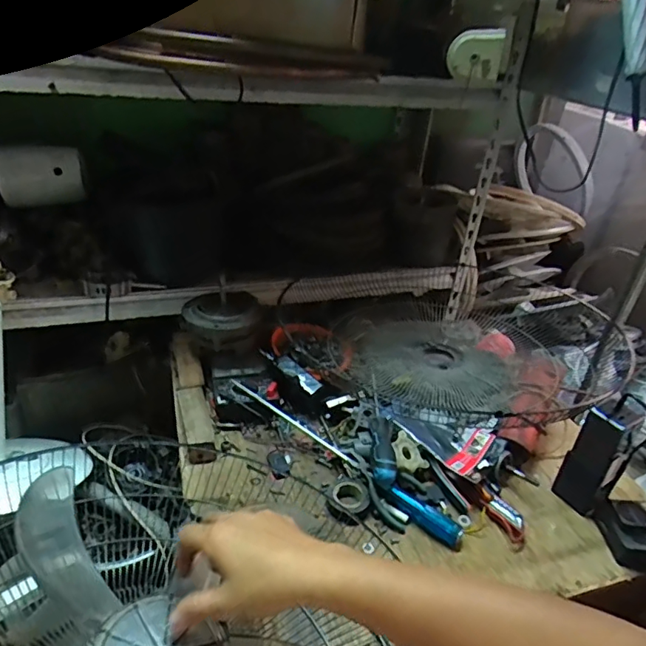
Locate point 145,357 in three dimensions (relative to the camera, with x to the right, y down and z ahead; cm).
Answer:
(-34.6, 6.7, 98.8)

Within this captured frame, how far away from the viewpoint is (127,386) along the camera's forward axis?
1043 mm

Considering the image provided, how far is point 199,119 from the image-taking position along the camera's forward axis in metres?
1.071

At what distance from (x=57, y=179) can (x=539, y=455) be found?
3.240ft

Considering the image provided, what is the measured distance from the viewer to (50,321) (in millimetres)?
890

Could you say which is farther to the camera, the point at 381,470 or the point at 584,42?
the point at 584,42

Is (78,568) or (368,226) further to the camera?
(368,226)

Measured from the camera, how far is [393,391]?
0.809 meters

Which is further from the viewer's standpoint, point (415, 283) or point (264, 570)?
point (415, 283)

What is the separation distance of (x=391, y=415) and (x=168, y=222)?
0.503 metres

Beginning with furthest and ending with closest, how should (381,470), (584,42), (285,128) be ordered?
(285,128)
(584,42)
(381,470)

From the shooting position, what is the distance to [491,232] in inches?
47.90

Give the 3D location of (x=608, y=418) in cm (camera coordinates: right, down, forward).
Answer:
(36.4, 12.2, 64.5)

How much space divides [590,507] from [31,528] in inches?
26.80

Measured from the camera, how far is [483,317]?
109.2 centimetres

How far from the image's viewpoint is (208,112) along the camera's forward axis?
3.533 ft

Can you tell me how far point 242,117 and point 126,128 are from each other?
248mm

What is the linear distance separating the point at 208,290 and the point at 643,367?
97.1cm

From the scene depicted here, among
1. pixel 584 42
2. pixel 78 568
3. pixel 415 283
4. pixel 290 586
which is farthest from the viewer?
pixel 415 283

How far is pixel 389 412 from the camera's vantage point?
783 mm

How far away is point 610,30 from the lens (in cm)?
73.7

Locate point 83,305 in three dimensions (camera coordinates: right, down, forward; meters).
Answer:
(-0.427, -0.031, 0.903)

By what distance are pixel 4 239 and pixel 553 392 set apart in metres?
1.020
